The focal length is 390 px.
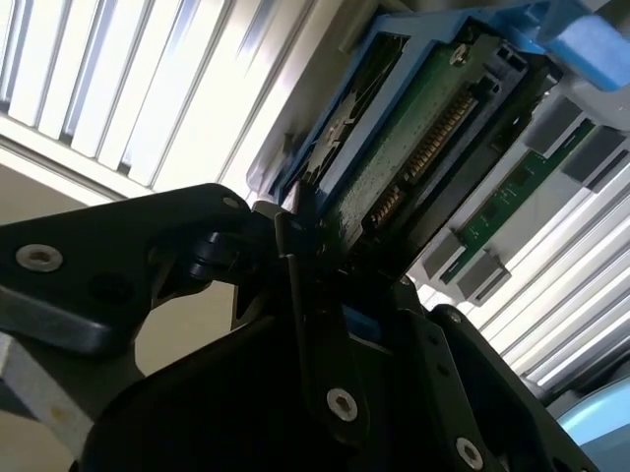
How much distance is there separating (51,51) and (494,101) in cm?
26.7

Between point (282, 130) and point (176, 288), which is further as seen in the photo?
point (282, 130)

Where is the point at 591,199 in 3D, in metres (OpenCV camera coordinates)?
(0.199, -0.025, 0.277)

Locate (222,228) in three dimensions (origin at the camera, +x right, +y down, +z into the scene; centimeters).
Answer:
(-2.4, -0.1, 10.5)

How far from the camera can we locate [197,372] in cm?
6.9

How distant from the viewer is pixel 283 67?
0.791 feet

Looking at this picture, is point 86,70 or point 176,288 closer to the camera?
point 176,288

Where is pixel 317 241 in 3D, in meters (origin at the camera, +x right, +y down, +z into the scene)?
(0.001, 0.002, 0.123)

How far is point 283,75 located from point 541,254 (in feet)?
0.77

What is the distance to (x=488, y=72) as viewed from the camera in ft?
0.30

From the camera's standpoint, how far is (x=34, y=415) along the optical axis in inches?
2.49

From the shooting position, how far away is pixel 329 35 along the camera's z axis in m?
0.23

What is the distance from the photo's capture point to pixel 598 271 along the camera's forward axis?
0.31m

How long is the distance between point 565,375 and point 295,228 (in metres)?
0.38

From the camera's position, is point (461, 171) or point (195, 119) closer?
point (461, 171)

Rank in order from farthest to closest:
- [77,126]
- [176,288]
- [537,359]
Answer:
[537,359], [77,126], [176,288]

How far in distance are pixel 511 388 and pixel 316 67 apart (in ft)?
0.68

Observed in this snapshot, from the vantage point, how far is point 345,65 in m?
0.24

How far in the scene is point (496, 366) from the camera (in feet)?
0.33

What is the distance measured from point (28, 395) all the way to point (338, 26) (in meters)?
0.23

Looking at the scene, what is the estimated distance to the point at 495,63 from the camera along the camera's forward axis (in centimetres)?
9.2

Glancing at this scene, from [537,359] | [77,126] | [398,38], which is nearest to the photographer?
[398,38]
